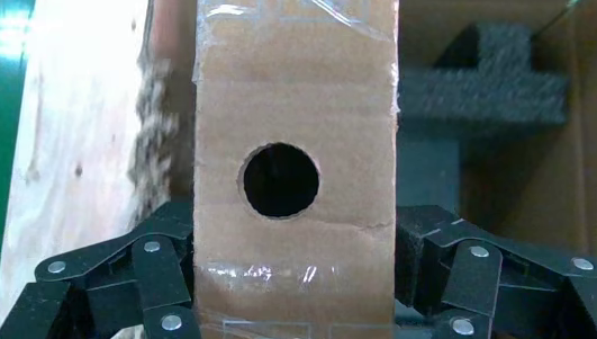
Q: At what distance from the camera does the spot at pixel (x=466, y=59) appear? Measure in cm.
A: About 43.1 cm.
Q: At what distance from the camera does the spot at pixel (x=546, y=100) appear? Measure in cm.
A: About 39.4 cm.
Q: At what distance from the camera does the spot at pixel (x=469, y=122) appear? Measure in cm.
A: About 40.3 cm.
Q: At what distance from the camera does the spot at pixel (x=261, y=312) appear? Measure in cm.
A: About 12.7 cm.
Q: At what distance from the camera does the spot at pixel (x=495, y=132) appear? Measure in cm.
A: About 42.4 cm.
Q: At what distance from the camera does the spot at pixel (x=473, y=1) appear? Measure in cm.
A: About 39.4 cm.
